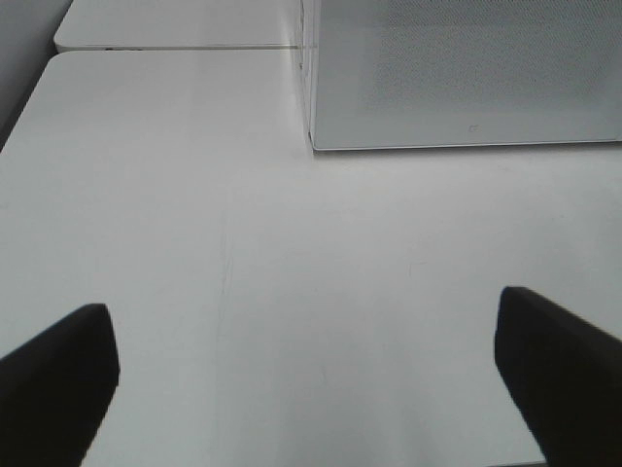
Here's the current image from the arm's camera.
- Forward gap along the gripper's pointing direction between gripper tips and the microwave @ (402, 73)?
- 38.6 centimetres
- Point the gripper at the microwave @ (402, 73): going by the camera picture, up or down?
- up
- left/right distance from the fingertips to the microwave @ (402, 73)
- 9.7 centimetres to the right
